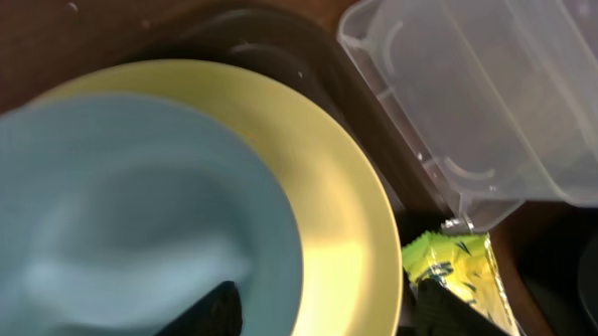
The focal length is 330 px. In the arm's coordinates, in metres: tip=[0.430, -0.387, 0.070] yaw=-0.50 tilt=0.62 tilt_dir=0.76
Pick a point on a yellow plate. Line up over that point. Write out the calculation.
Yellow plate: pixel (342, 250)
Going straight down, the gripper lands at: (294, 269)
Offset right in the image ≈ 0.023 m
Offset up in the image ≈ 0.009 m
Image right, in the arm's axes = (cos(yaw), sin(yaw)) = (cos(-0.50), sin(-0.50)) = (0.878, -0.479)
Image up, in the arm's axes = (-sin(yaw), cos(yaw)) = (0.479, 0.878)
Move = offset right × image right + offset up × image up = 0.023 × (0.878, -0.479) + 0.009 × (0.479, 0.878) = (0.025, -0.003) m
New position = tip + move = (0.430, -0.387) + (0.025, -0.003) = (0.455, -0.390) m
Length of the move = √(0.025² + (-0.003)²) = 0.025 m
Lined up to begin with (within 0.02 m)? 0.025 ≥ 0.02, so no
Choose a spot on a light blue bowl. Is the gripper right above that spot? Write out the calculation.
Light blue bowl: pixel (132, 221)
Going straight down, the gripper lands at: (294, 269)
Offset right in the image ≈ -0.072 m
Offset up in the image ≈ 0.021 m
Image right, in the arm's axes = (cos(yaw), sin(yaw)) = (cos(-0.50), sin(-0.50)) = (0.878, -0.479)
Image up, in the arm's axes = (-sin(yaw), cos(yaw)) = (0.479, 0.878)
Move = offset right × image right + offset up × image up = -0.072 × (0.878, -0.479) + 0.021 × (0.479, 0.878) = (-0.053, 0.053) m
New position = tip + move = (0.430, -0.387) + (-0.053, 0.053) = (0.377, -0.334) m
Length of the move = √((-0.053)² + 0.053²) = 0.075 m
Lined up (within 0.02 m)? 0.075 ≥ 0.02, so no
